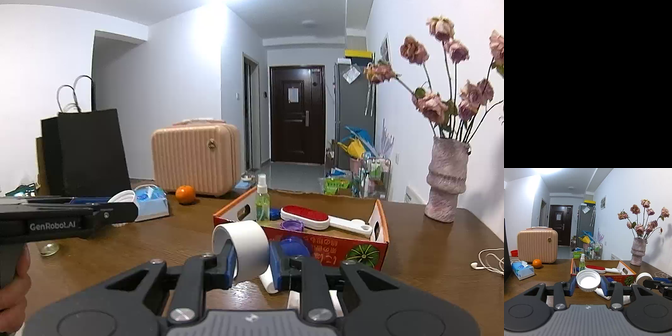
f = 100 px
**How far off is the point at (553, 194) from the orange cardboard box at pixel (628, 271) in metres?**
4.90 meters.

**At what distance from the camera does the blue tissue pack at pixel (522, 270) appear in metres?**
0.41 meters.

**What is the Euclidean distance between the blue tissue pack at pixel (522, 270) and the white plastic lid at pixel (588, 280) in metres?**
0.43 meters.

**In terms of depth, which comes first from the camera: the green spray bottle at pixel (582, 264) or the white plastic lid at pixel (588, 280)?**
The white plastic lid.

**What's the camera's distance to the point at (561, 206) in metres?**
4.40 meters.

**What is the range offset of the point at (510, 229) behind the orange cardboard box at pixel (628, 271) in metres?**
1.70 meters.

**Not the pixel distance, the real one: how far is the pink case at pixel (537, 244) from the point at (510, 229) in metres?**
2.72 meters.

